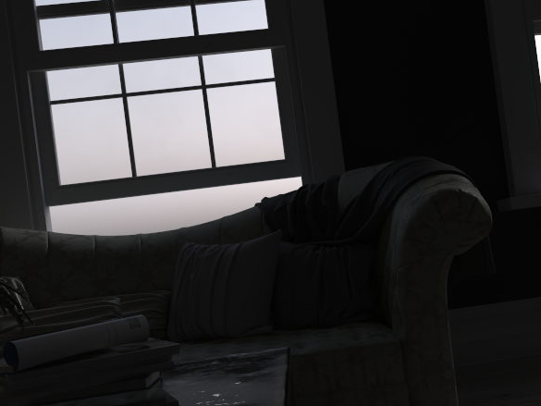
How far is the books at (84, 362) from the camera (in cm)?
168.7
